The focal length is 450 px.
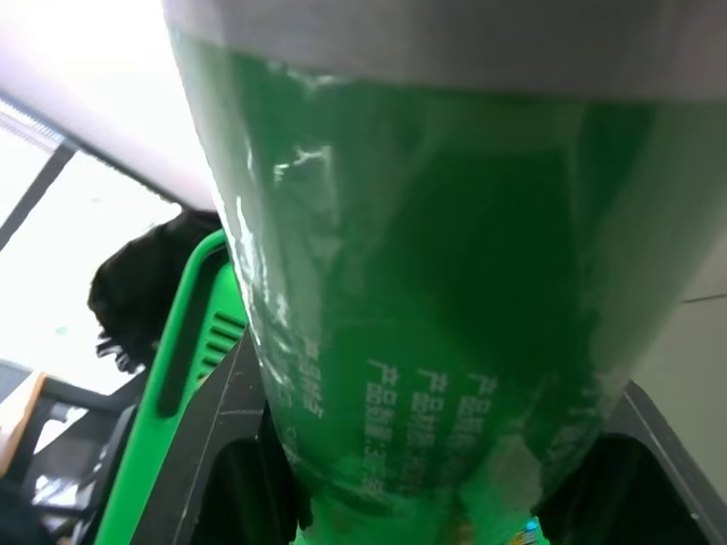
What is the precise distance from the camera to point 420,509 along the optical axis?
0.061 meters

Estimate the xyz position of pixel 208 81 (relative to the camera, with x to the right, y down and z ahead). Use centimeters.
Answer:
(-1.7, -2.1, 4.9)

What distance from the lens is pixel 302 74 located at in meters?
0.044

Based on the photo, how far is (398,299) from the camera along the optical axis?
0.053m

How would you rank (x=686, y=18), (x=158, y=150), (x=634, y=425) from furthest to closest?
(x=158, y=150) → (x=634, y=425) → (x=686, y=18)

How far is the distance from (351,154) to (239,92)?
14 mm

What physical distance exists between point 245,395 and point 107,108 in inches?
34.78

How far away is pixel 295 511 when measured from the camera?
6.9cm

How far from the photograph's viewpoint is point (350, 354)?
0.059 m

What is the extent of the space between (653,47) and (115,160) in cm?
99.2

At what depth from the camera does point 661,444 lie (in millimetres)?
63

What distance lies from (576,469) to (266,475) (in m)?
0.046

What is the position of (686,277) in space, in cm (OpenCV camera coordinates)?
(4.1, 0.1, 5.6)

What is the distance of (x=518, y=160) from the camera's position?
4.3 centimetres

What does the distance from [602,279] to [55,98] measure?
3.176ft

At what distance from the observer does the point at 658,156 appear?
0.044 meters

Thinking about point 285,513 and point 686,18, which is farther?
point 285,513

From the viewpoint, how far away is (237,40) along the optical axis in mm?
45

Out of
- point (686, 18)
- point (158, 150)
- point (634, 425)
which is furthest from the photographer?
point (158, 150)

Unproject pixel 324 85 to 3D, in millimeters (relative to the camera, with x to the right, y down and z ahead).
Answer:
(-4, -19, 44)

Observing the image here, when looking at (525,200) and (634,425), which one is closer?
(525,200)

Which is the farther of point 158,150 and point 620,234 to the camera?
point 158,150
